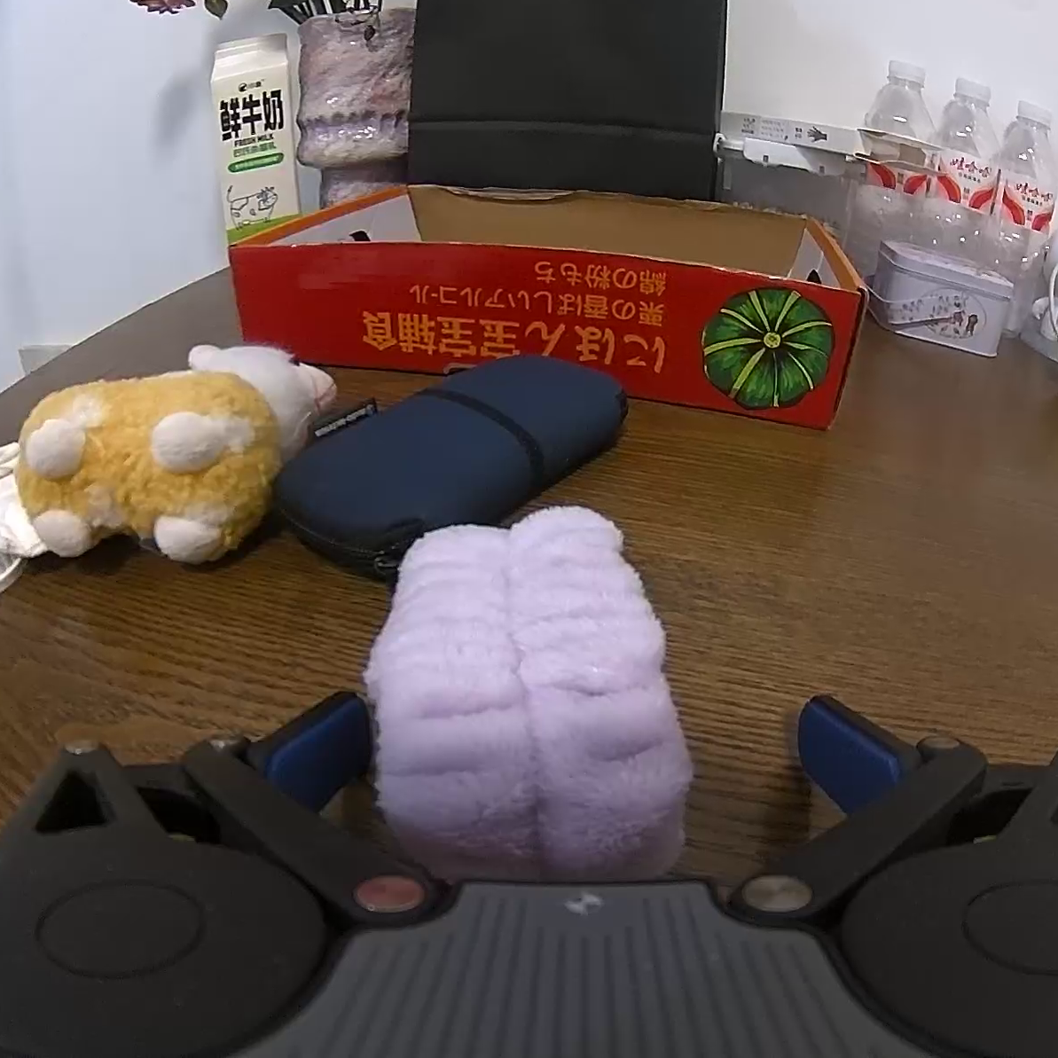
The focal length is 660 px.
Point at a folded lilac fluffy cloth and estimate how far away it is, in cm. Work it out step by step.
Pixel: (532, 704)
Opposite edges: (372, 710), (668, 687)
Size in the image = sqrt((668 - 372)^2 + (710 - 687)^2) = 297 px
True size: about 5.6 cm
Depth = focal length * true size / size in the image = 660 * 5.6 / 297 = 12.4 cm
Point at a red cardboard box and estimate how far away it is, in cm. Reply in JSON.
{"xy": [550, 323], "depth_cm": 29.2}
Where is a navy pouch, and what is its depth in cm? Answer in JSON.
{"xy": [452, 456], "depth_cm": 20.7}
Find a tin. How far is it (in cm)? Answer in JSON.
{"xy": [944, 296], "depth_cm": 41.4}
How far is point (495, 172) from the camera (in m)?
0.468
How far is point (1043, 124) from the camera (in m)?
0.376
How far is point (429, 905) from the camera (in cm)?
5.5
